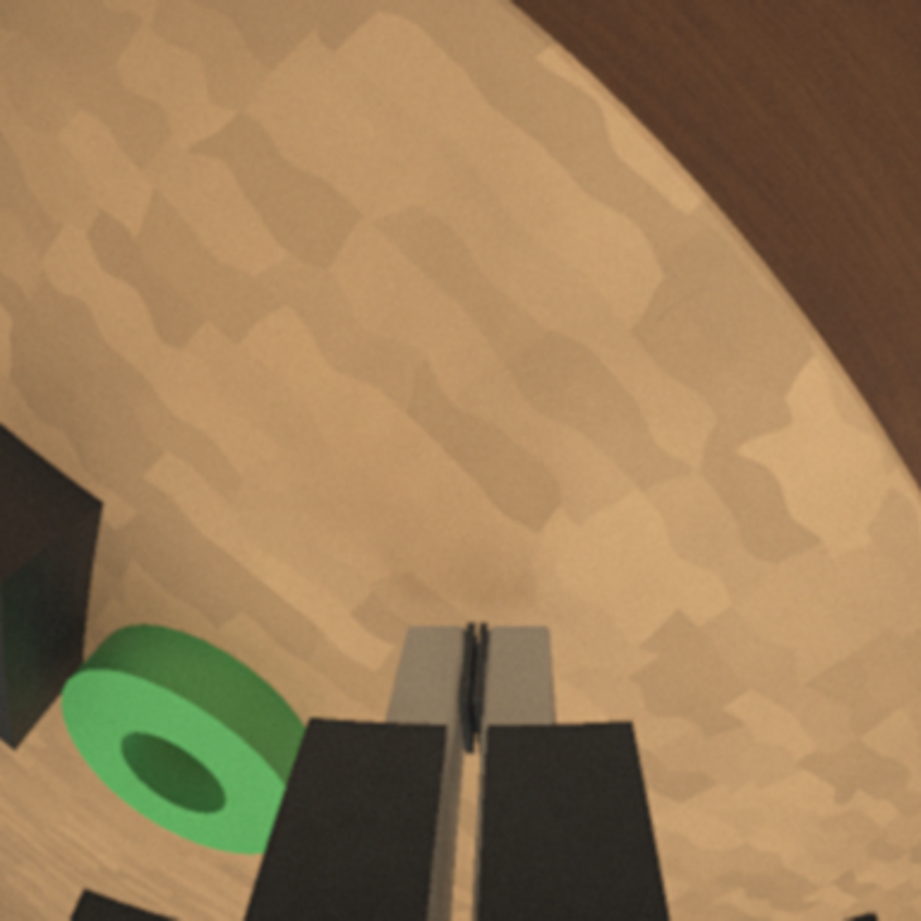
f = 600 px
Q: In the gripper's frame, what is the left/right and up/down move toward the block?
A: 89 millimeters to the left / 24 millimeters up.
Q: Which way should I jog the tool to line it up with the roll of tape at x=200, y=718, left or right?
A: Left.
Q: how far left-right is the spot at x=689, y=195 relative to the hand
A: 36 millimeters to the right.
